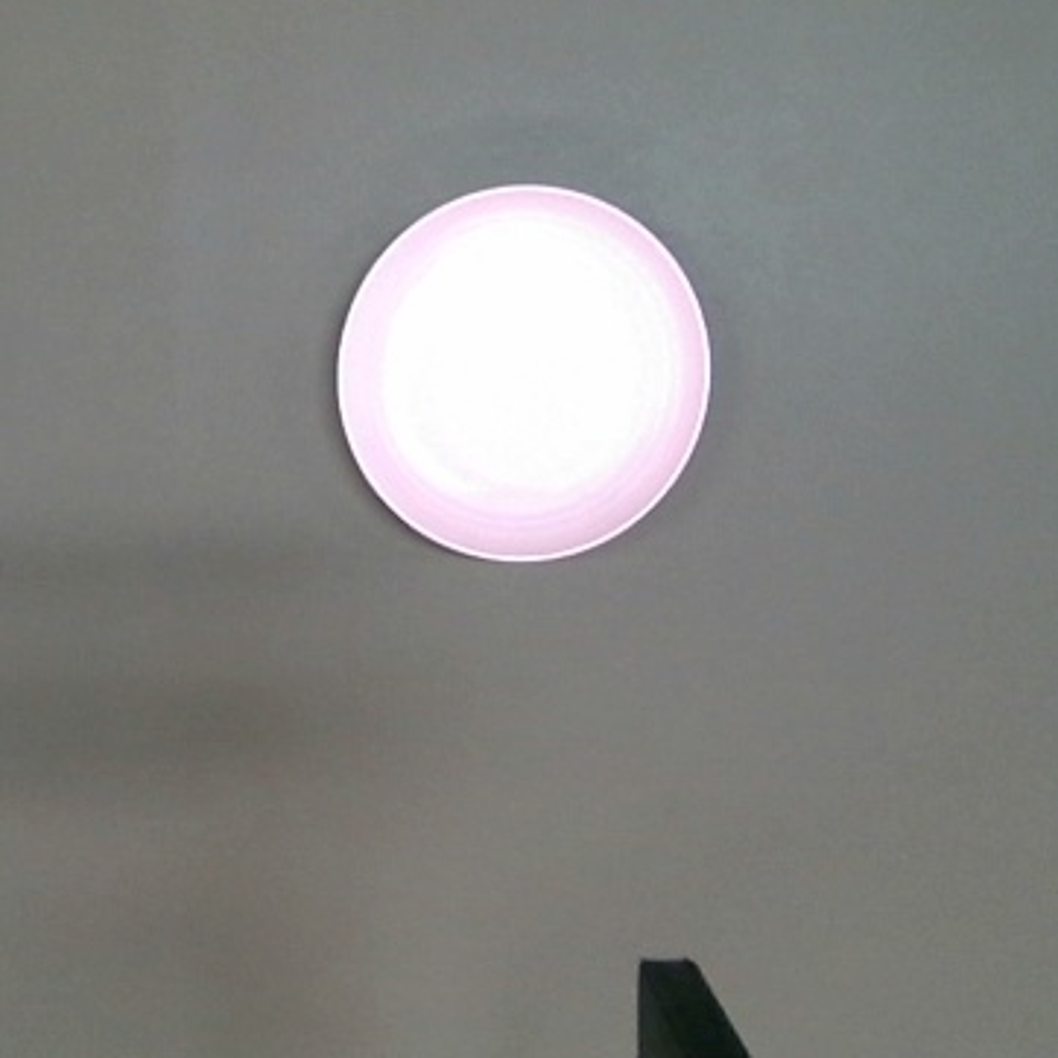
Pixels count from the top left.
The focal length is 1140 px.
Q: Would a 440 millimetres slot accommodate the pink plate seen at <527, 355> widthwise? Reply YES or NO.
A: YES
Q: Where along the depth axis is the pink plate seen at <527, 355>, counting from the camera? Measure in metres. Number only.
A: 0.616
